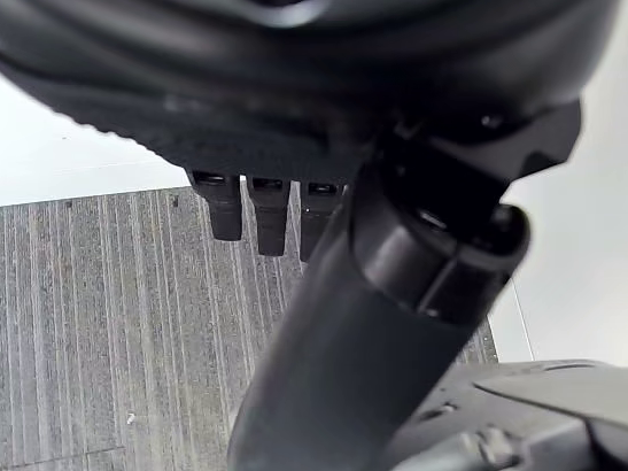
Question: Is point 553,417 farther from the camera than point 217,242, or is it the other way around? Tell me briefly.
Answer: Given point 553,417 and point 217,242, the farther one from the lens is point 217,242.

